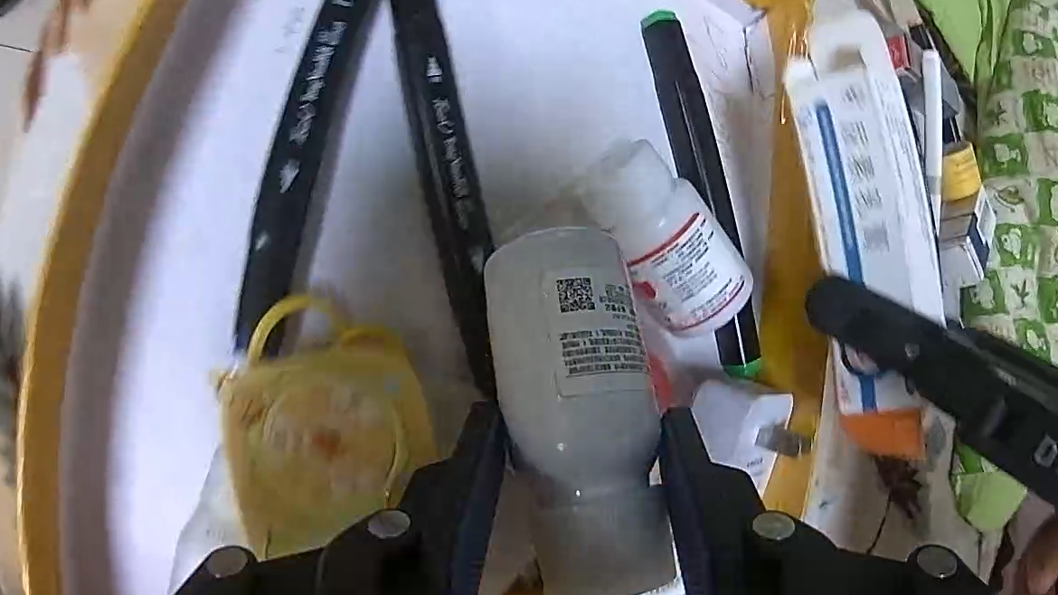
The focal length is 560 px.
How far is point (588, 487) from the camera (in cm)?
10.3
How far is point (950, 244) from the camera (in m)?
0.310
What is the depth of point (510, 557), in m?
0.134
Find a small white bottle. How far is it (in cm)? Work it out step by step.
Position in the image: (689, 271)
Edge pixels: (606, 156), (723, 325)
Size in the image = √((723 - 606)² + (325 - 156)²) = 206 px
Actual size ≈ 6.4 cm
Distance from the camera = focal length × actual size / size in the image = 560 × 6.4 / 206 = 17.4 cm
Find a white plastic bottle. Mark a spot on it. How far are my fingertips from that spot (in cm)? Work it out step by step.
Where the fingertips would meet: at (581, 416), depth ≈ 13.1 cm
White plastic bottle: at (574, 386), depth ≈ 10.7 cm
Ahead = object depth - fingertip depth = 10.7 - 13.1 = -2.4 cm
Right of the fingertips ≈ -0.1 cm
Down from the fingertips ≈ -1.3 cm
Straight-line distance = √(ahead² + right² + down²) = √((-2.4)² + (-0.1)² + (-1.3)²) = 2.7 cm
